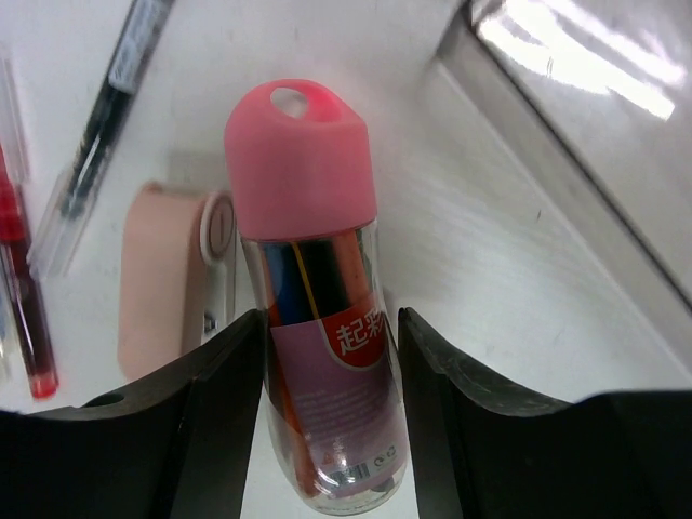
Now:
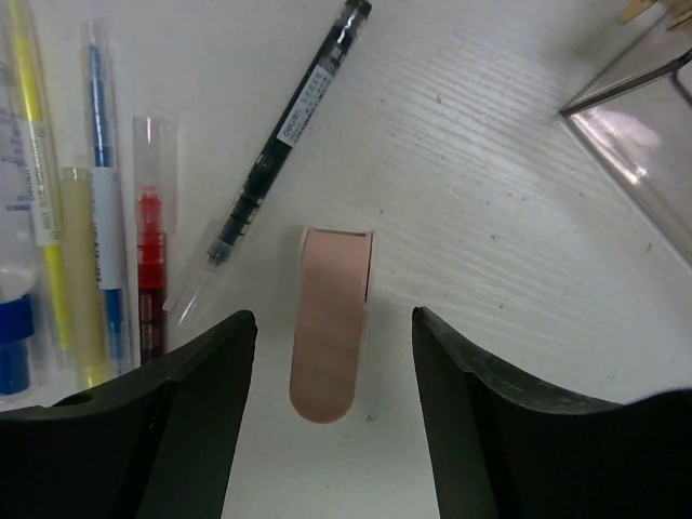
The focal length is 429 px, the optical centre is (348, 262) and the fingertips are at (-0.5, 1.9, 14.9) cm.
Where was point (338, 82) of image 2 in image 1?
[177, 13]
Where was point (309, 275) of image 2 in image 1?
[131, 241]
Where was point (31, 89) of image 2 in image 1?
out of view
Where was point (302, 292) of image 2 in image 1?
[124, 258]
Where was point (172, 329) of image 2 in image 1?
[40, 282]
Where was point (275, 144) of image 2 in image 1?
[109, 89]
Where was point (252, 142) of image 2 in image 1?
[94, 82]
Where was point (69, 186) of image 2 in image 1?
out of view
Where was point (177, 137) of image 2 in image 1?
[14, 76]
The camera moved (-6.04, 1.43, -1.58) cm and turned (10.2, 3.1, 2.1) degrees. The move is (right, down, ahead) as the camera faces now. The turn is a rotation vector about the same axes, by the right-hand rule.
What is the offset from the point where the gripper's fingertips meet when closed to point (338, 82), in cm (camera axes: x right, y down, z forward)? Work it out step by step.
Same point in image 1: (177, 13)
Lens distortion: small
Corrected for the turn = (177, 13) rotated by (-10.2, -3.1, -2.1) degrees = (157, 108)
Shift in x = 157 - 338 = -181 px
Pixels from centre = 157 - 348 = -191 px
Depth = (focal length × move right - pixels from centre × move ahead) / shift = (429 × (-6.04) - (-191) × (-1.58)) / (-181) = (-2591.16 - 301.78) / (-181) = -2892.94 / (-181) = 16.0 cm
Right of the camera = (x - centre x) × depth / focal length = (338 - 348) × 16.0 / 429 = -0.4 cm
Down from the camera = (y - centre y) × depth / focal length = (82 - 262) × 16.0 / 429 = -6.7 cm
Offset = (right, down, depth) - fingertips = (-0.4, -6.7, 16.0) - (-0.5, 1.9, 14.9) = (0.1, -8.6, 1.1) cm
If I closed now, would that point be between the fingertips? no
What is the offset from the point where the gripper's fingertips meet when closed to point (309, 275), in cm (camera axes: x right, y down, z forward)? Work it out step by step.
Same point in image 1: (131, 241)
Lens distortion: small
Corrected for the turn = (131, 241) rotated by (-10.2, -3.1, -2.1) degrees = (100, 327)
Shift in x = 100 - 309 = -209 px
Pixels from centre = 100 - 348 = -248 px
Depth = (focal length × move right - pixels from centre × move ahead) / shift = (429 × (-6.04) - (-248) × (-1.58)) / (-209) = (-2591.16 - 391.84) / (-209) = -2983 / (-209) = 14.3 cm
Right of the camera = (x - centre x) × depth / focal length = (309 - 348) × 14.3 / 429 = -1.3 cm
Down from the camera = (y - centre y) × depth / focal length = (275 - 262) × 14.3 / 429 = 0.4 cm
Offset = (right, down, depth) - fingertips = (-1.3, 0.4, 14.3) - (-0.5, 1.9, 14.9) = (-0.8, -1.5, -0.6) cm
If I closed now, would that point be between the fingertips? maybe
